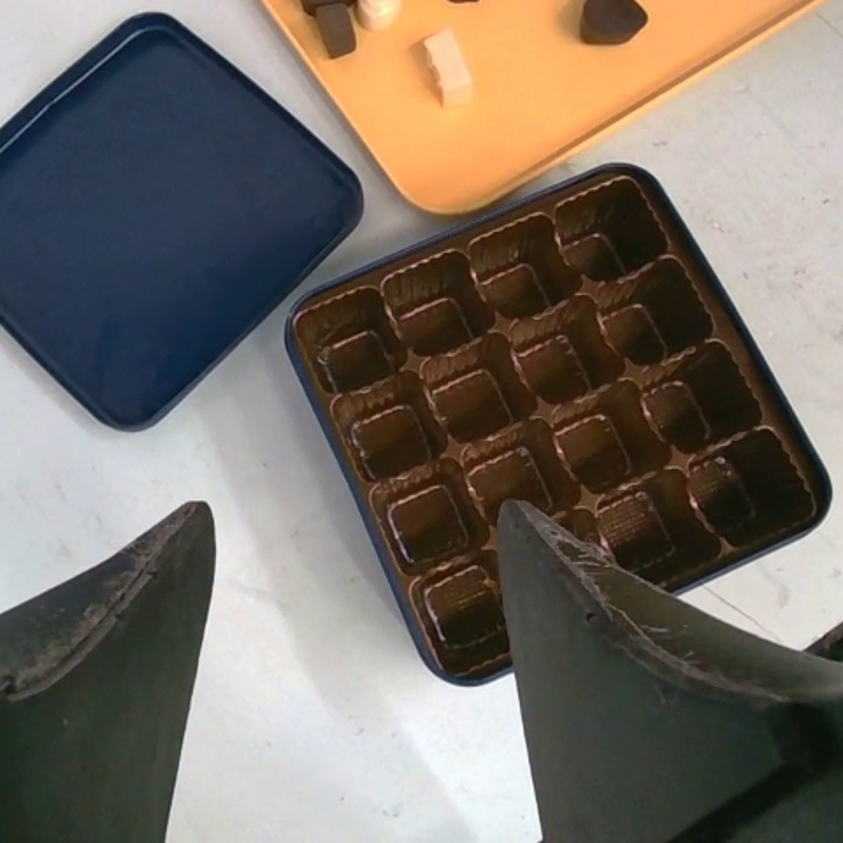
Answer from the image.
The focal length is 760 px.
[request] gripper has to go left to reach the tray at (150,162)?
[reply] yes
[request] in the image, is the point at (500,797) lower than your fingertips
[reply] yes
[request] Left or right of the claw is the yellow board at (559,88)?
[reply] right
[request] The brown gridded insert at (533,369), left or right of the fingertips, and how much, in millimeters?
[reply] right: 85 millimeters
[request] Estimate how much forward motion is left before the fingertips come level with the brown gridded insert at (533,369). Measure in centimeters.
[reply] 17 centimeters
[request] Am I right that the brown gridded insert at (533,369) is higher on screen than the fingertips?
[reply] yes
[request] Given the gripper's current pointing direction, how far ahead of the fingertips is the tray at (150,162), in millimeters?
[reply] 298 millimeters
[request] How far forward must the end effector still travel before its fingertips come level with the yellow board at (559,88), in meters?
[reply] 0.32 meters
